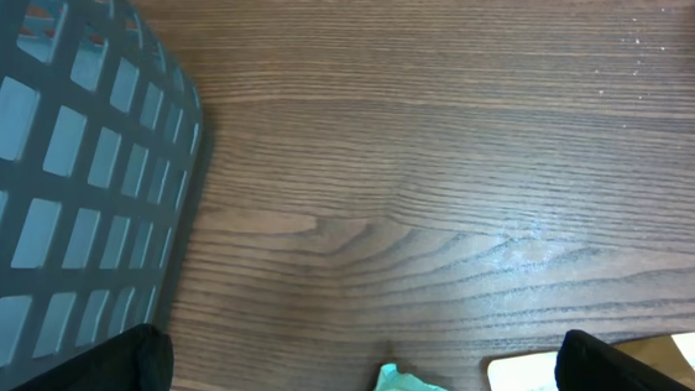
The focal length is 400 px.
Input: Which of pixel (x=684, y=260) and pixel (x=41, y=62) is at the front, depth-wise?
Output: pixel (x=41, y=62)
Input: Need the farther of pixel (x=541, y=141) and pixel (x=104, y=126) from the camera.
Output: pixel (x=541, y=141)
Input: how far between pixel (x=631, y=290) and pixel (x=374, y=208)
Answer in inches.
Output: 6.7 in
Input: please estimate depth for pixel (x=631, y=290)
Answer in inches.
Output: 9.6 in
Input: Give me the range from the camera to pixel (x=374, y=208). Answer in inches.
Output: 11.0 in
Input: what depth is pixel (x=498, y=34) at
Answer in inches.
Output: 11.5 in
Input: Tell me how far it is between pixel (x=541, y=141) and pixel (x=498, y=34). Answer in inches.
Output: 3.4 in
